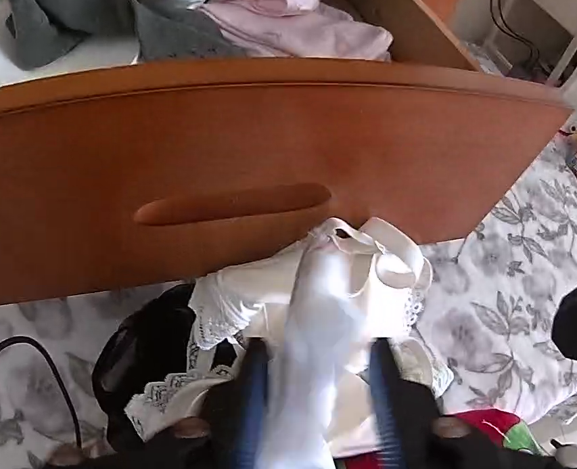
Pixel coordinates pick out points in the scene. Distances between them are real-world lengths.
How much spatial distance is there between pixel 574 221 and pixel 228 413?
25.36 inches

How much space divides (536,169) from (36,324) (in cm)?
71.0

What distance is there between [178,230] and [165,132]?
2.70 inches

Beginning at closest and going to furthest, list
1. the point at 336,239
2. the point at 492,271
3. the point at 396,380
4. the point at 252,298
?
1. the point at 396,380
2. the point at 252,298
3. the point at 336,239
4. the point at 492,271

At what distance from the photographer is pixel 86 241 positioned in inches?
7.68

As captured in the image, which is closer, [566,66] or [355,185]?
[355,185]

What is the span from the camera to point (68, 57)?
241mm

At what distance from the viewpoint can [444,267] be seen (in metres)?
0.441

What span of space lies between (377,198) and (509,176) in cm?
10.1

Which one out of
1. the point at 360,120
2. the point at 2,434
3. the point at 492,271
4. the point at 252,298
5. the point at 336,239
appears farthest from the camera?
the point at 492,271

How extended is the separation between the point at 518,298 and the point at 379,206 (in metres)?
0.305

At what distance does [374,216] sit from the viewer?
25.1cm

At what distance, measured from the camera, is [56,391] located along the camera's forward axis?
302 millimetres

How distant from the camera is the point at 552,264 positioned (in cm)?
47.6

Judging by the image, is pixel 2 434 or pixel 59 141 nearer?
pixel 59 141

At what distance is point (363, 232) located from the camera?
0.791 ft

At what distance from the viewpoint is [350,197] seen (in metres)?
0.226

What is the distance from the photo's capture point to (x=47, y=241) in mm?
185

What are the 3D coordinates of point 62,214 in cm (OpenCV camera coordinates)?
(-10.6, -1.0, 17.3)

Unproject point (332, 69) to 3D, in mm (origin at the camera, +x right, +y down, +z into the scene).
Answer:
(17, -66, 155)

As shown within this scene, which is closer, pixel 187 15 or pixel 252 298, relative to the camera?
pixel 252 298

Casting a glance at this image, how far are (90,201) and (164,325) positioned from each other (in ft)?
0.520

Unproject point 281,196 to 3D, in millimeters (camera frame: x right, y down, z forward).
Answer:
(-4, -19, 211)
